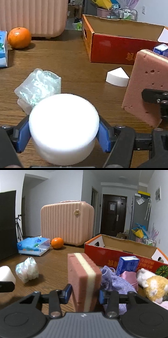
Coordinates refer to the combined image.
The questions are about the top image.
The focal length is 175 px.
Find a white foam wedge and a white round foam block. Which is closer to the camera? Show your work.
White foam wedge: pixel (117, 78), depth ≈ 32.2 cm
White round foam block: pixel (64, 116), depth ≈ 12.2 cm
Compare the depths: 12.2 < 32.2
Answer: white round foam block
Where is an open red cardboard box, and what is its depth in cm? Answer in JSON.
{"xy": [123, 51], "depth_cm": 39.1}
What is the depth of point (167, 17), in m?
1.293
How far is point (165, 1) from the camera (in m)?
1.290
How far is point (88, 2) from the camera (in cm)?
285.8
